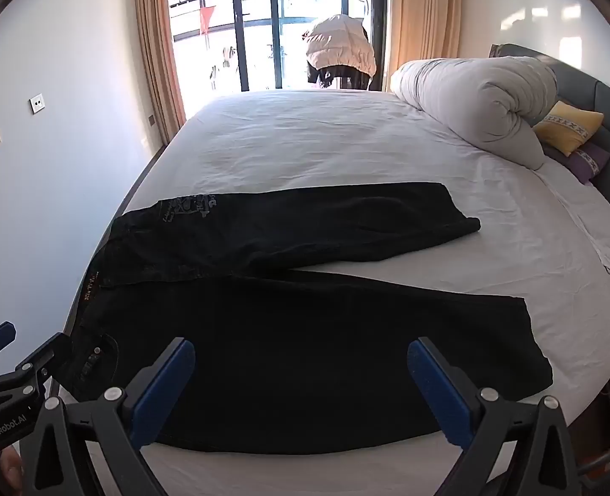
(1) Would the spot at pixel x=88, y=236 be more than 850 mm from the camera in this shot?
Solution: Yes.
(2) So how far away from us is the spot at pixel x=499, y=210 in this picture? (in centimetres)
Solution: 51.0 cm.
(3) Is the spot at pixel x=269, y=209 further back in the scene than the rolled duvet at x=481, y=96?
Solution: No.
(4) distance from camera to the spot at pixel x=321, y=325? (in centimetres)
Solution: 26.5 cm.
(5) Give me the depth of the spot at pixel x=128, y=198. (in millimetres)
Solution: 1529 mm.
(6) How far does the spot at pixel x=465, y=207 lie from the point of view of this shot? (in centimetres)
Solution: 50.3 cm.
